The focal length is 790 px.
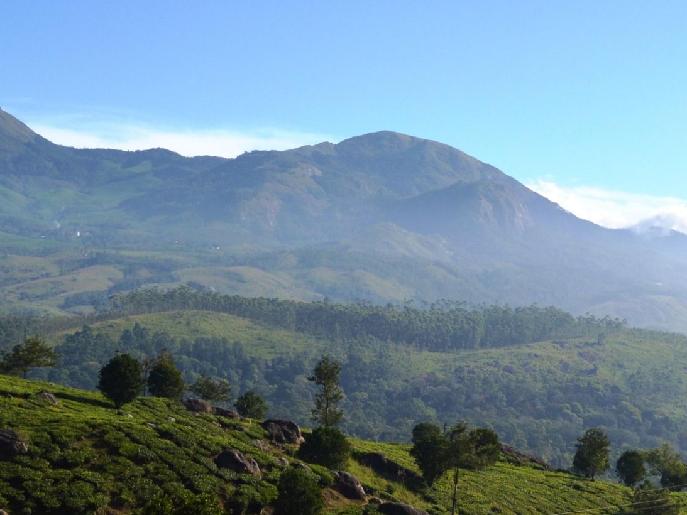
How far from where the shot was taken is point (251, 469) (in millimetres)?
66087

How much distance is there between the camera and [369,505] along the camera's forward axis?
6822 centimetres

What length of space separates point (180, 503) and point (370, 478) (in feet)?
152

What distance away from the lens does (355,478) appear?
70965 mm

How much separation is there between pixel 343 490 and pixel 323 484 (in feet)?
7.33

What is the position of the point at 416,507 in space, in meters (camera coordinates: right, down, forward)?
(6.49, 22.70, 72.26)

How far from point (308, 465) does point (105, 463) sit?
20497 mm

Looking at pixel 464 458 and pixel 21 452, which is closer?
pixel 21 452

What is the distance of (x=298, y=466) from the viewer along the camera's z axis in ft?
227

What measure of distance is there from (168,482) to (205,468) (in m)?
4.74

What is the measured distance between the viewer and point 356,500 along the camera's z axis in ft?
226

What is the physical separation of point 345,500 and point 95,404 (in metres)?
26.7

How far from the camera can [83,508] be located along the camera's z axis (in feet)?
173

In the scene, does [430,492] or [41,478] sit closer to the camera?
[41,478]

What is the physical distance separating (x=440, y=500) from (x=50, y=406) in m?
37.5

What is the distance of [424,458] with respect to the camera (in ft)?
260

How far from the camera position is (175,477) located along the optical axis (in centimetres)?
6013

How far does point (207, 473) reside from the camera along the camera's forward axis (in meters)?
62.6

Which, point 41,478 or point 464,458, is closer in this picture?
point 41,478

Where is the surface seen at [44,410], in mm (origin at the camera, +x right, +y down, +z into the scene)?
(-25935, 13199, 66997)

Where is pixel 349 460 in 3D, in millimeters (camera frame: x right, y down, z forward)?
(412, 19825, 77198)
